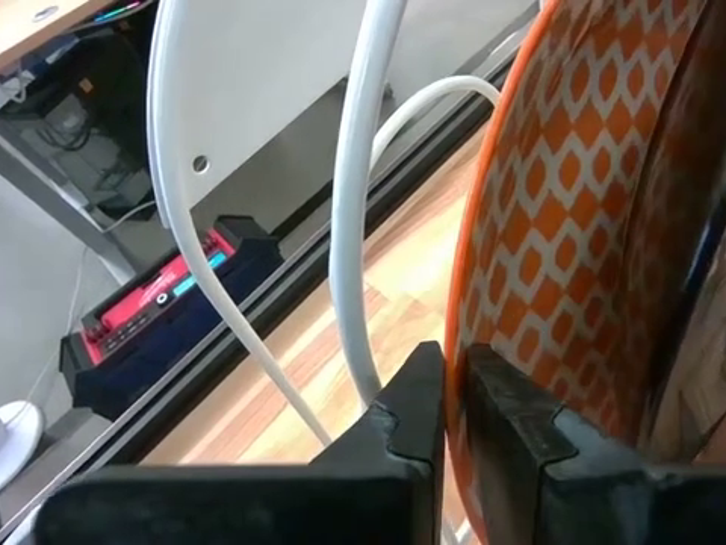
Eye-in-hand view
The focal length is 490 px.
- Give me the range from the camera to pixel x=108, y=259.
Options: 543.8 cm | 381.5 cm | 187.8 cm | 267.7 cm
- 187.8 cm
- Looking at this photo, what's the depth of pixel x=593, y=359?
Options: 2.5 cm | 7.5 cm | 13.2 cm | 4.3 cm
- 13.2 cm
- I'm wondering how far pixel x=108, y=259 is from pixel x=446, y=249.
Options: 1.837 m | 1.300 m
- 1.837 m
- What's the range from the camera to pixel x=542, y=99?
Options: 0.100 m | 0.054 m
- 0.100 m
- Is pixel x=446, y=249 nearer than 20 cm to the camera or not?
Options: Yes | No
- No
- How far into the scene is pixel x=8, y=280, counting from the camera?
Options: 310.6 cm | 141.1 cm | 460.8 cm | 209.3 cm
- 209.3 cm
